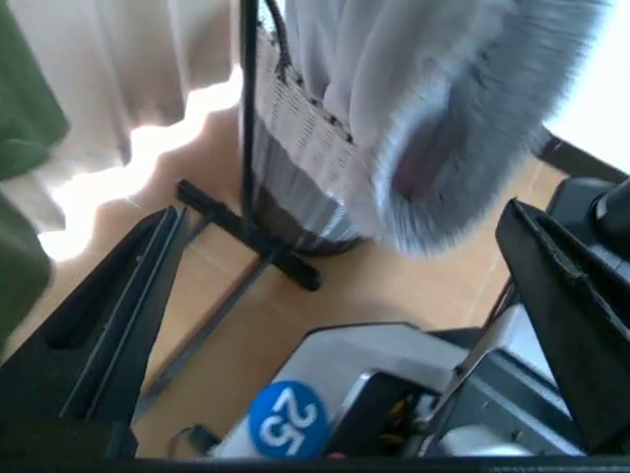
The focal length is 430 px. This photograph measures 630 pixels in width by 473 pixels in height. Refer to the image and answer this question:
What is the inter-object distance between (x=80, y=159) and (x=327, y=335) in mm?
536

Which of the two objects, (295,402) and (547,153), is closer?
(295,402)

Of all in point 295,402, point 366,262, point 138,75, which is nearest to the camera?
point 295,402

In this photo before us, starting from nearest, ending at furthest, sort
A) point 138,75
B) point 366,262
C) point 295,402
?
point 295,402, point 138,75, point 366,262

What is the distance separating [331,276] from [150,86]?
0.523m

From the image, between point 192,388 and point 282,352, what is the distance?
17.9 centimetres

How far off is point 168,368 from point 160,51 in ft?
1.846

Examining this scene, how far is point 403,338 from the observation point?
2.048ft

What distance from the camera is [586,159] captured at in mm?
1171

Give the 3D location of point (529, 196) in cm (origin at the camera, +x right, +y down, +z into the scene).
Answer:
(58.7, -11.0, 116.1)

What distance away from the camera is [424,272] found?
98.6 centimetres

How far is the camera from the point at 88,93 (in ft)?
2.156

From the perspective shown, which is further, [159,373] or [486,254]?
[486,254]

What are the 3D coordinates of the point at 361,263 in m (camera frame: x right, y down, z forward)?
(0.104, 0.061, 0.968)

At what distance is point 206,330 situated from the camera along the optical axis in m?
0.810

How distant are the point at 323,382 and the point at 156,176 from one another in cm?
62.7

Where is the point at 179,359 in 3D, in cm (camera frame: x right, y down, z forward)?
(-25.3, 22.7, 77.5)

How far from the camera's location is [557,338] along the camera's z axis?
5.75 inches

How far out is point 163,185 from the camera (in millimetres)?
942

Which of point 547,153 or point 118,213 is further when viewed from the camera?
point 547,153

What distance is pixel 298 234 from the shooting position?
0.879 meters

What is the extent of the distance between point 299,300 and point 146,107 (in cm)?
48.3

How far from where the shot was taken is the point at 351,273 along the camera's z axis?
948 millimetres
